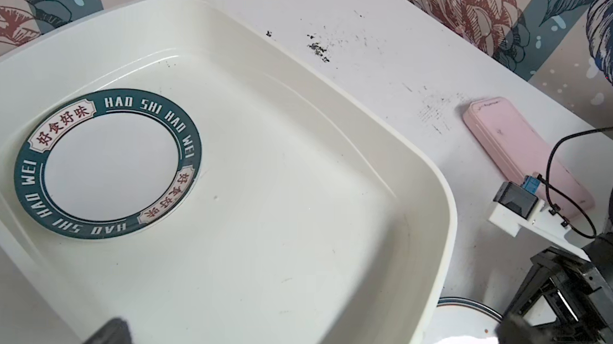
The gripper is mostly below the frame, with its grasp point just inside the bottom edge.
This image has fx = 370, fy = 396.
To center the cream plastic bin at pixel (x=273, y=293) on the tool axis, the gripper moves 3.7 cm to the left and 23.1 cm down.
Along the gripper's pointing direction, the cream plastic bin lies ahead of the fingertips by 20.8 cm.
